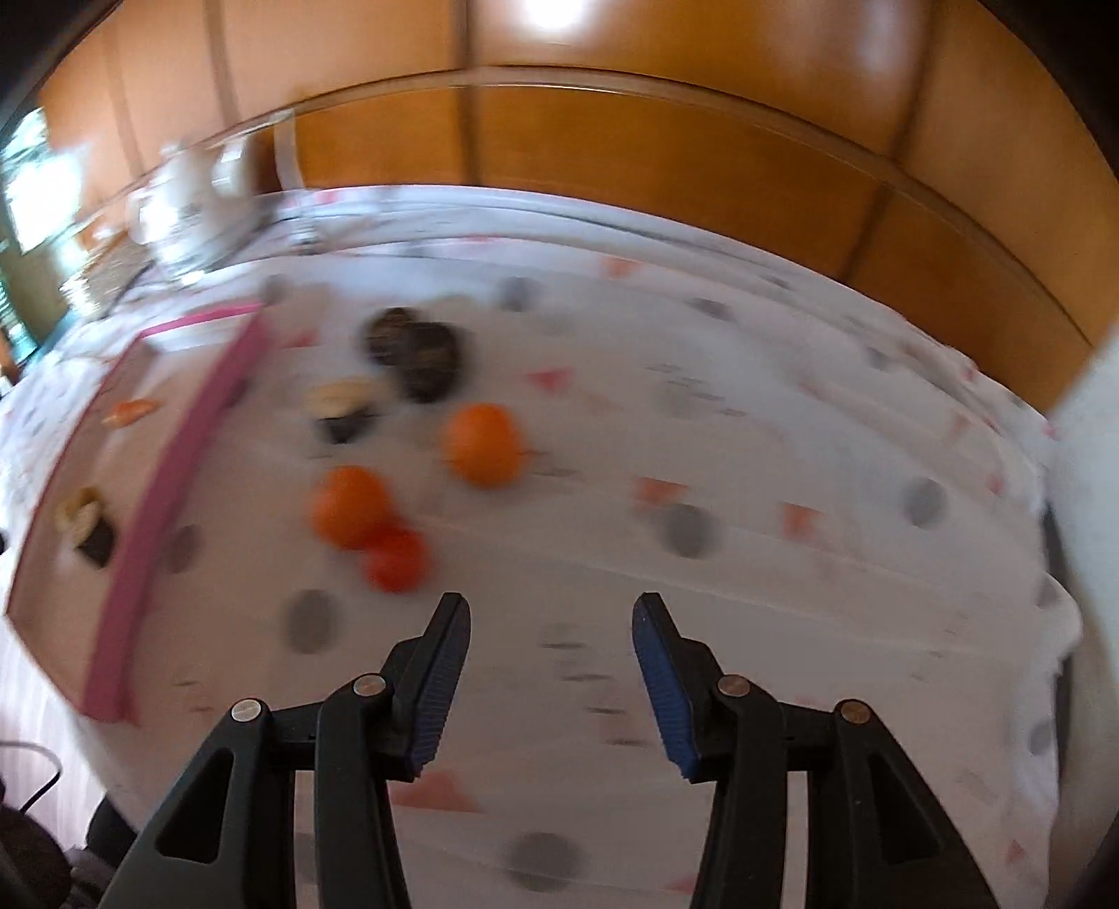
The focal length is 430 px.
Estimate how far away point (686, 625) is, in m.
0.18
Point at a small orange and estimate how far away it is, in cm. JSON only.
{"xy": [483, 446], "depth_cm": 19.4}
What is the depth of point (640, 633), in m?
0.10
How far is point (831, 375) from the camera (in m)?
0.26
